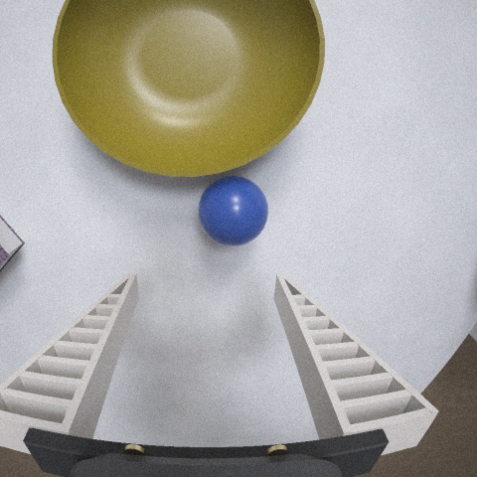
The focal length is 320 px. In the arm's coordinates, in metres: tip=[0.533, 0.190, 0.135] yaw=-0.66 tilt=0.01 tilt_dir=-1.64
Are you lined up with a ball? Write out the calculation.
Ball: pixel (233, 211)
Going straight down, the gripper lands at: (205, 244)
Error right in the image ≈ 0.014 m
Error up in the image ≈ 0.036 m
Image right, in the arm's axes = (cos(yaw), sin(yaw)) = (cos(-0.66), sin(-0.66)) = (0.790, -0.613)
Image up, in the arm's axes = (-sin(yaw), cos(yaw)) = (0.613, 0.790)
Move = error right × image right + error up × image up = 0.014 × (0.790, -0.613) + 0.036 × (0.613, 0.790) = (0.033, 0.020) m
Goal = tip + move = (0.533, 0.190) + (0.033, 0.020) = (0.566, 0.210) m
Distance to move = √(0.033² + 0.020²) = 0.039 m
Lined up (within 0.02 m)? 0.039 ≥ 0.02, so no
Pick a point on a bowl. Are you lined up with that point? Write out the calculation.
Bowl: pixel (187, 78)
Going straight down, the gripper lands at: (205, 244)
Error right in the image ≈ -0.012 m
Error up in the image ≈ 0.112 m
Image right, in the arm's axes = (cos(yaw), sin(yaw)) = (cos(-0.66), sin(-0.66)) = (0.790, -0.613)
Image up, in the arm's axes = (-sin(yaw), cos(yaw)) = (0.613, 0.790)
Move = error right × image right + error up × image up = -0.012 × (0.790, -0.613) + 0.112 × (0.613, 0.790) = (0.059, 0.096) m
Goal = tip + move = (0.533, 0.190) + (0.059, 0.096) = (0.592, 0.286) m
Distance to move = √(0.059² + 0.096²) = 0.113 m
Lined up (within 0.02 m)? 0.113 ≥ 0.02, so no
